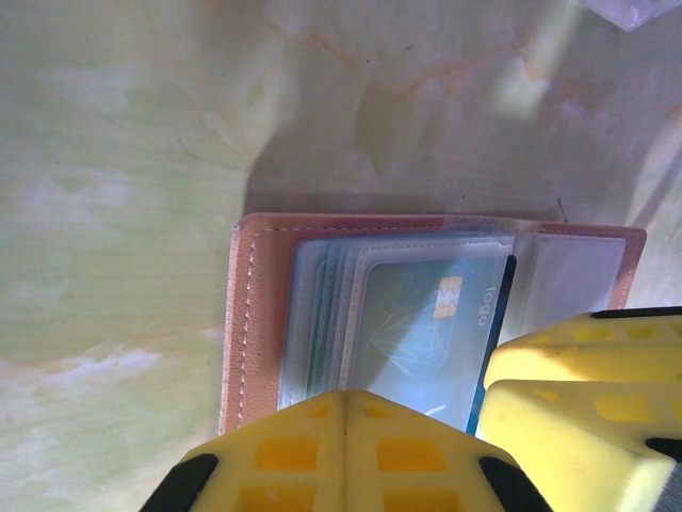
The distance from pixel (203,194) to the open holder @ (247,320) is 27 millimeters.
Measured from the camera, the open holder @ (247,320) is 86 millimeters away.
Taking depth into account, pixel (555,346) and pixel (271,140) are 94 millimeters apart.
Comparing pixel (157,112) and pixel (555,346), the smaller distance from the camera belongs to pixel (157,112).
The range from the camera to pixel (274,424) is 75 millimeters.
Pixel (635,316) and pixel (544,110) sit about 68 millimeters from each other.
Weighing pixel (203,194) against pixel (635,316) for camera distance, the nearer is pixel (203,194).
